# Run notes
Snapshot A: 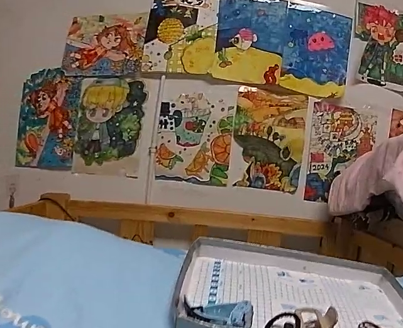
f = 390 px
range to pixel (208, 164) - 1.38 m.
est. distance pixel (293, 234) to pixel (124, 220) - 0.60 m.
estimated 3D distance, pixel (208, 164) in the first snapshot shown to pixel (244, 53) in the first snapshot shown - 0.43 m.
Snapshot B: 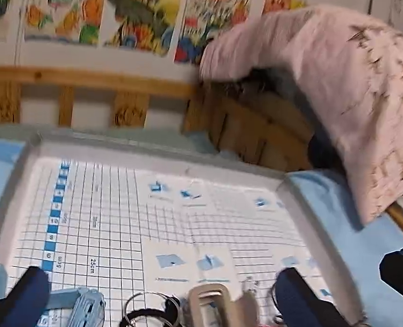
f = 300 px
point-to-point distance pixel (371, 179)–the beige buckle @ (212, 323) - 0.32 m.
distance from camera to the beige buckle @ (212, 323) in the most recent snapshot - 0.20 m.
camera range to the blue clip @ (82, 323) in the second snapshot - 0.15 m.
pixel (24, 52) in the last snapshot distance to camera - 0.83 m.
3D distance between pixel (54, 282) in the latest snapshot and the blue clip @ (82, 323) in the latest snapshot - 0.06 m.
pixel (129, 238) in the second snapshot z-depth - 0.26 m.
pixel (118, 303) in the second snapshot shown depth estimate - 0.21 m.
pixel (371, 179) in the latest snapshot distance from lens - 0.39 m.
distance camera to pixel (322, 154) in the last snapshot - 0.57 m.
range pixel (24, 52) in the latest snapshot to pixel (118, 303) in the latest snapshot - 0.95 m.
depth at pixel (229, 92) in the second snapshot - 0.95 m.
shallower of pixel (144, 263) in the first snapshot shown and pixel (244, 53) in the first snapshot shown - Pixel (144, 263) in the first snapshot shown.
